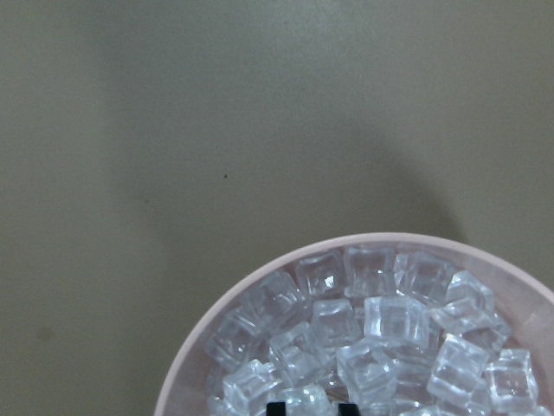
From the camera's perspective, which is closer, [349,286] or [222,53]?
[349,286]

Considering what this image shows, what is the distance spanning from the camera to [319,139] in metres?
0.258

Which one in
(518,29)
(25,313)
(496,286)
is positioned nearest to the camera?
(496,286)

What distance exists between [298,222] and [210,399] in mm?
115

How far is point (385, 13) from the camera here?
0.829 ft

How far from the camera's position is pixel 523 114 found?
25.1 cm

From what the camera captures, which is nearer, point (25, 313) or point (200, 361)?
point (200, 361)

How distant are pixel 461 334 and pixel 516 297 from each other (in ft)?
0.108

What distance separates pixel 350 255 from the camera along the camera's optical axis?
0.679 ft

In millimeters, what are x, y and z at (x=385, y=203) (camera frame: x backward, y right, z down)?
(-257, 69, -2)

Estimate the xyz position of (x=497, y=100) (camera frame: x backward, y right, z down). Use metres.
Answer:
(-0.252, 0.138, -0.067)

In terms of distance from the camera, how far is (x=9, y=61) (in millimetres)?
265

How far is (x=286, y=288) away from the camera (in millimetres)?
208

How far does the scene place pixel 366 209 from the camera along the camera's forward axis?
0.845 ft

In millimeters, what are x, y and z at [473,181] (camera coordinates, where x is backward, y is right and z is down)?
(-254, 124, -16)

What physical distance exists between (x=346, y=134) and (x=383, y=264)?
9.2cm

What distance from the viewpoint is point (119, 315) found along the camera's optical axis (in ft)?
0.878

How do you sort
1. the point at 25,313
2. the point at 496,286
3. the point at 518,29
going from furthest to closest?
1. the point at 25,313
2. the point at 518,29
3. the point at 496,286

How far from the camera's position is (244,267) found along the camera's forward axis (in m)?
0.263

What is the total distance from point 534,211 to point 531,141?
44mm

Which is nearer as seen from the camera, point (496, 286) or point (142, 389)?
point (496, 286)

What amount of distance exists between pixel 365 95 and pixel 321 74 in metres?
0.031
